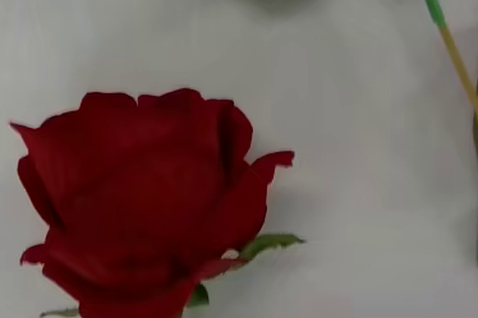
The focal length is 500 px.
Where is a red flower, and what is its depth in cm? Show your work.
Position in the image: (129, 211)
Edges: (49, 277), (212, 99)
Size in the image = sqrt((212 - 49)**2 + (277 - 99)**2) = 241 px
True size ~ 7.2 cm
Distance from the camera = focal length * true size / size in the image = 500 * 7.2 / 241 = 14.9 cm
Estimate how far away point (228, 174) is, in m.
0.157
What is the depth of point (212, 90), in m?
0.207
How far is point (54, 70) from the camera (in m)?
0.196
